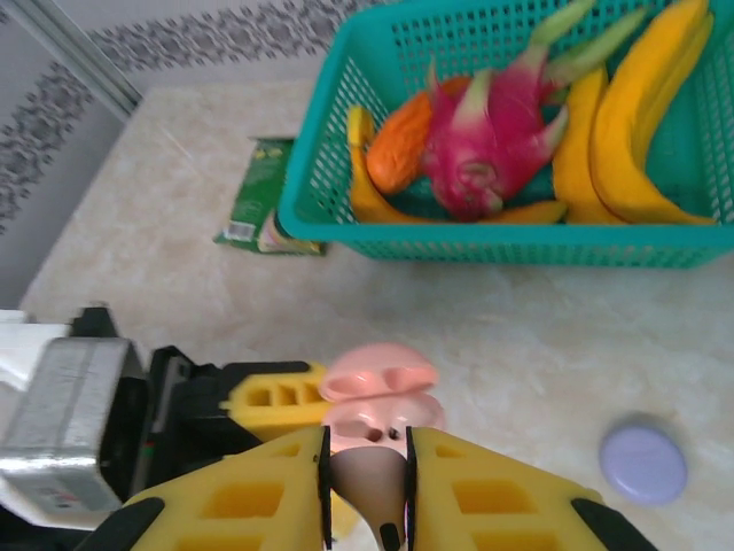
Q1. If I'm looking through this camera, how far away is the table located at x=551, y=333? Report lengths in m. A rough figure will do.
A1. 0.36

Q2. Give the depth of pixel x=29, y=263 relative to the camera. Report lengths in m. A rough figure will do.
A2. 0.63

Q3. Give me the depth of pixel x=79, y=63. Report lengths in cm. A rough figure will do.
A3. 66

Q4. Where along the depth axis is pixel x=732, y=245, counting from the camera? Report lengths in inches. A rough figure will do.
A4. 10

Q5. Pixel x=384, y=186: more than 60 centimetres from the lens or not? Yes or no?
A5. No

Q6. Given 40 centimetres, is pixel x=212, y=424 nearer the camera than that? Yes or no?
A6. Yes

